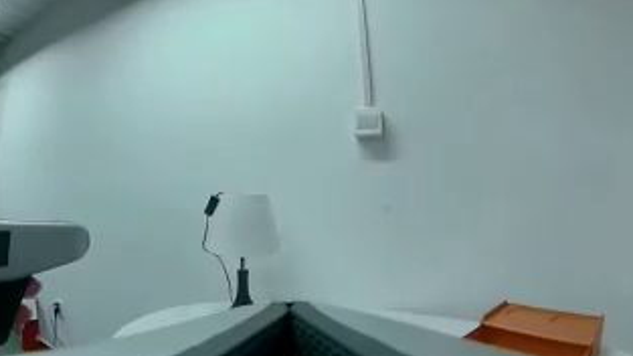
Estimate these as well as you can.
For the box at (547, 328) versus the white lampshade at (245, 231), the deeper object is the white lampshade.
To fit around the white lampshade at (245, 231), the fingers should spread 0.177 m.
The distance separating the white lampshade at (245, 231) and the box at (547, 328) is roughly 0.746 m.
